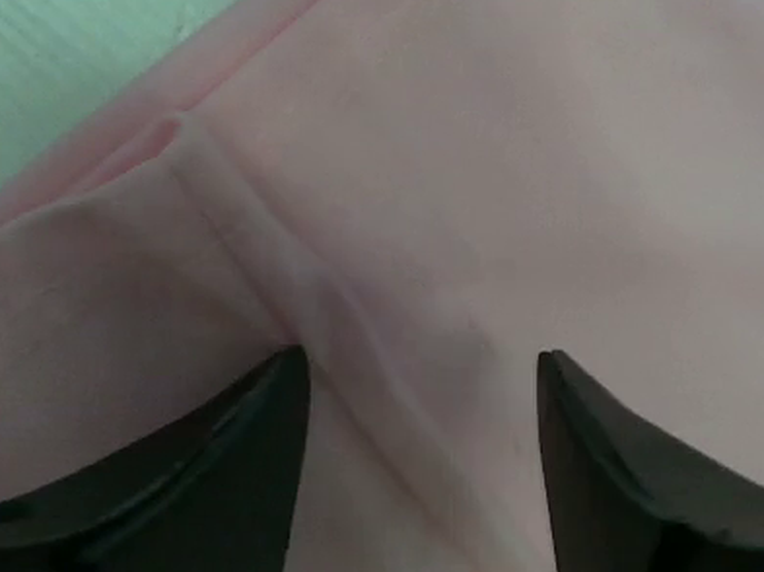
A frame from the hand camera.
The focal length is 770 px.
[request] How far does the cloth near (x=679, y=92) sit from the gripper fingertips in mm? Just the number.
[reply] 94
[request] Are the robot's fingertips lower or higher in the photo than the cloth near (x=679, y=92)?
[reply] lower
